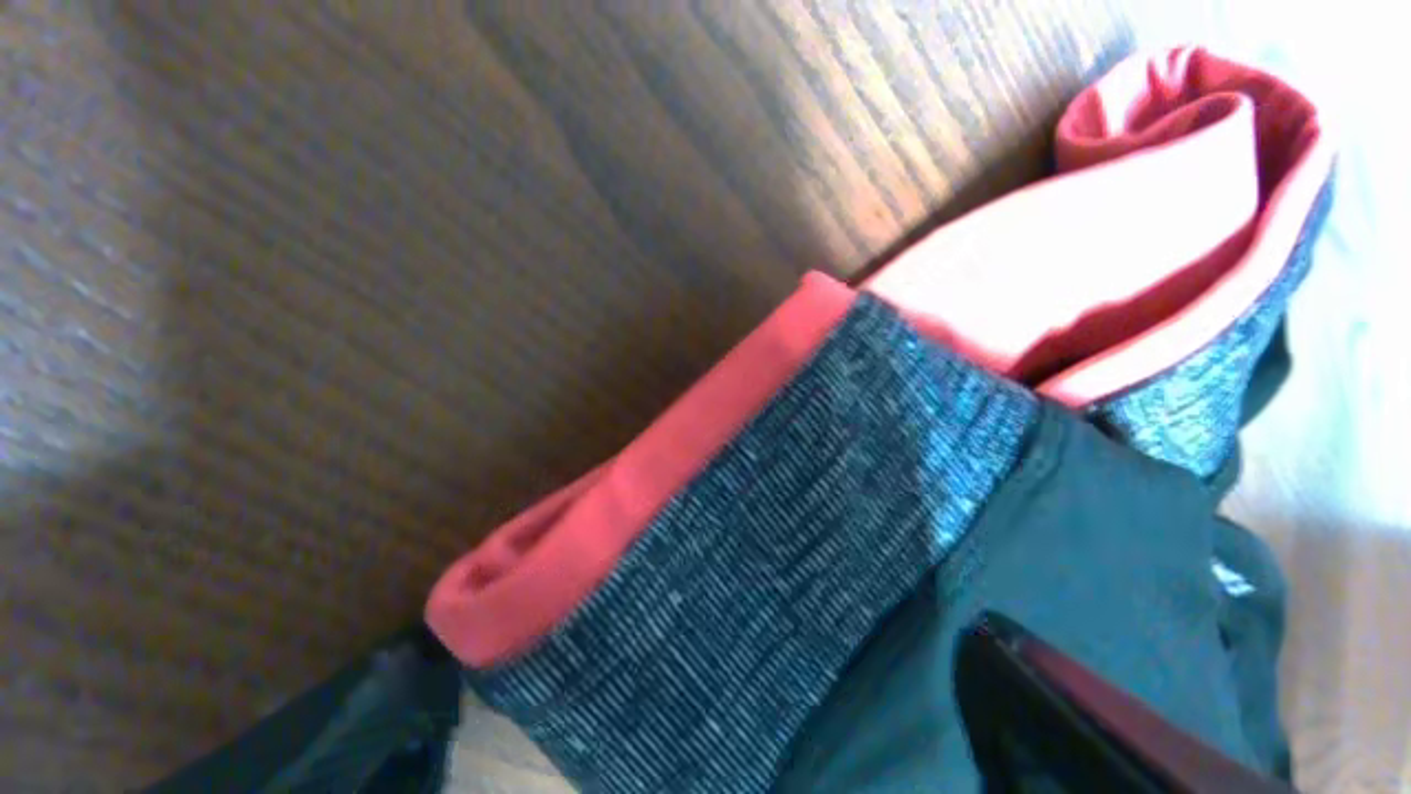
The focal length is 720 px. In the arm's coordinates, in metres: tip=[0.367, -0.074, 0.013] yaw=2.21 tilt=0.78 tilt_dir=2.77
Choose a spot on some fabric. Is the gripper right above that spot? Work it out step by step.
Fabric: at (658, 616)
Where the gripper would land: (704, 652)
Gap right in the image ~ -0.010 m
Gap up in the image ~ 0.009 m
Image right, in the arm's axes = (cos(yaw), sin(yaw)) = (cos(2.21), sin(2.21)) = (-0.597, 0.803)
Image up, in the arm's axes = (-sin(yaw), cos(yaw)) = (-0.803, -0.597)
Move = gap right * image right + gap up * image up = -0.010 * (-0.597, 0.803) + 0.009 * (-0.803, -0.597) = (-0.001, -0.013) m
Target = tip + move = (0.367, -0.074) + (-0.001, -0.013) = (0.366, -0.087) m
Distance to move = sqrt((-0.001)**2 + (-0.013)**2) = 0.013 m
Lined up (within 0.02 m)? 0.013 < 0.02, so yes
